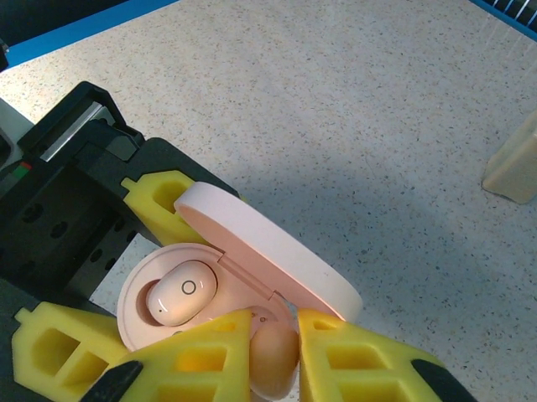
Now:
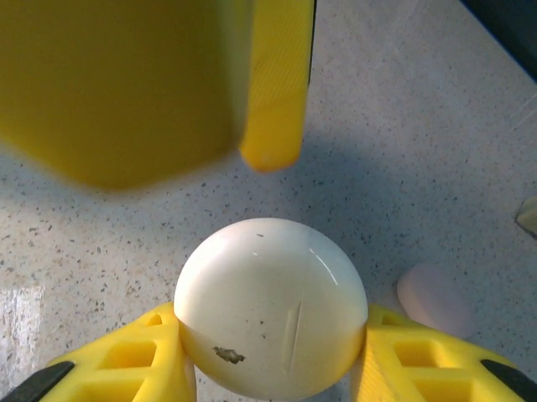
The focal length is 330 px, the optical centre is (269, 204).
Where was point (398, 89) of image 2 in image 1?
[330, 86]
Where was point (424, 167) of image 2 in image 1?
[374, 165]
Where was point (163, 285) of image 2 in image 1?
hidden
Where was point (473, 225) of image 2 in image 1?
[437, 211]
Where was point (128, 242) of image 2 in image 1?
hidden
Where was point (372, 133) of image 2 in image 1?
[312, 150]
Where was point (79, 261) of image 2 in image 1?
hidden
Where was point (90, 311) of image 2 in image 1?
out of view
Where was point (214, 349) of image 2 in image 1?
moved
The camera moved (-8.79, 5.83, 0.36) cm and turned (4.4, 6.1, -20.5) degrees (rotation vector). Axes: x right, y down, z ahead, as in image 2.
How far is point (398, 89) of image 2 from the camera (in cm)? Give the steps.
Match in image 1: (330, 86)
Lens distortion: small
Without the rotation = (330, 86) rotated by (-4.4, -6.1, 20.5) degrees = (325, 137)
Disparity in x = 325 - 398 = -73 px
Pixels from centre = 325 - 269 = 56 px
Depth = (focal length * move right - pixels from centre * move ahead) / disparity = (330 * (-8.79) - 56 * 0.36) / (-73) = (-2900.7 - 20.16) / (-73) = -2920.86 / (-73) = 40.0 cm
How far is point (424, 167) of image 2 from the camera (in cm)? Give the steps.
Match in image 1: (374, 165)
Lens distortion: small
Without the rotation = (374, 165) rotated by (-4.4, -6.1, 20.5) degrees = (339, 223)
Disparity in x = 339 - 424 = -85 px
Pixels from centre = 339 - 269 = 70 px
Depth = (focal length * move right - pixels from centre * move ahead) / disparity = (330 * (-8.79) - 70 * 0.36) / (-85) = (-2900.7 - 25.2) / (-85) = -2925.9 / (-85) = 34.4 cm
